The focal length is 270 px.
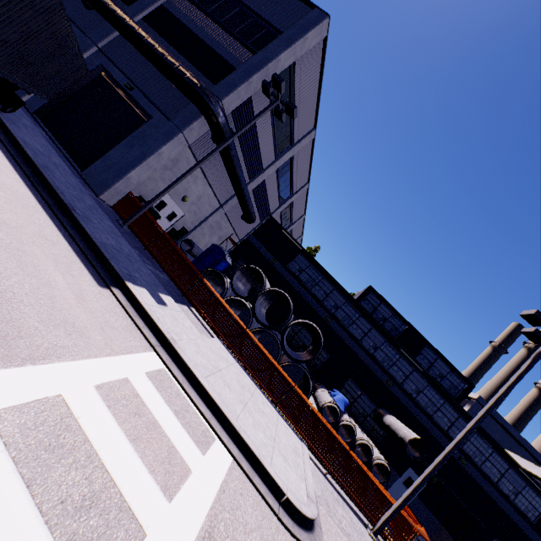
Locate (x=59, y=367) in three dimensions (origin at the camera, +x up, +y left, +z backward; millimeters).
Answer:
(-1296, 2823, -3621)

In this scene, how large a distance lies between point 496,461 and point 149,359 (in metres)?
23.1

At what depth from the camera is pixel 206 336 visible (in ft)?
34.8

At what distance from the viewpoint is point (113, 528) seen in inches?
106

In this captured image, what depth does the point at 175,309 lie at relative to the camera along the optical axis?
29.9 ft

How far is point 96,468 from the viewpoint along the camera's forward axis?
118 inches

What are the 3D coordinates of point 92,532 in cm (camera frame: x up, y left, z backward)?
(-244, 165, -251)

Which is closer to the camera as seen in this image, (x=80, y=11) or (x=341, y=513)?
(x=341, y=513)

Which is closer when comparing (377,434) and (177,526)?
(177,526)

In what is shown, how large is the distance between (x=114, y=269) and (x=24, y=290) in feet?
10.2

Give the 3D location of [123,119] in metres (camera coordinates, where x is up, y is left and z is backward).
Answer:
(7.99, 7.76, -14.32)

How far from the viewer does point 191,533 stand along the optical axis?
341cm

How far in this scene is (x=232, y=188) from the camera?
20.4 m

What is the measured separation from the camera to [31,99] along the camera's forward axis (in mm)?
14680

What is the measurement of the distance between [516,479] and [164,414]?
23828 millimetres

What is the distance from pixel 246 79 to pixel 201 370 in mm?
13987

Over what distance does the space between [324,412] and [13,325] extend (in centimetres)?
1494

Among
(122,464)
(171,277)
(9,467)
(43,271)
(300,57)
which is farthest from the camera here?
(300,57)

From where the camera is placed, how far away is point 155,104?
44.8 ft

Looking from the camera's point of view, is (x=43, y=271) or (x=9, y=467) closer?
(x=9, y=467)

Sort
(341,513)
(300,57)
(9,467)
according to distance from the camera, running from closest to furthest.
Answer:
(9,467) < (341,513) < (300,57)

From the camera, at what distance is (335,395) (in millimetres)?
14617

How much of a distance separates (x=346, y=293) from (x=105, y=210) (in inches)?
633
